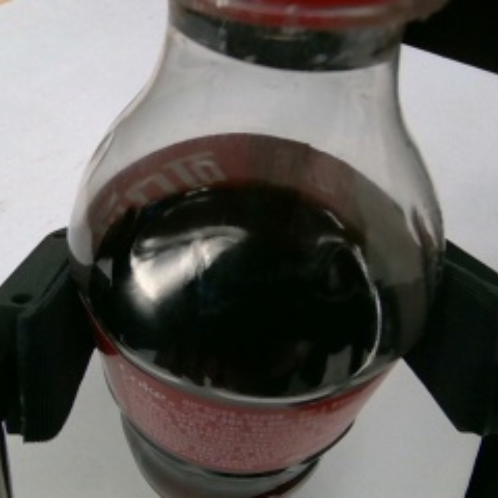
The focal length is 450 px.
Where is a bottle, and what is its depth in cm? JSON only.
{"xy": [258, 227], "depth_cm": 6.3}
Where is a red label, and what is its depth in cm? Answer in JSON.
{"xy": [235, 438], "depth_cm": 7.7}
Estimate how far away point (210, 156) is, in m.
0.06
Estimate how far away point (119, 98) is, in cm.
34.8
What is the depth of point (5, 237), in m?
0.26
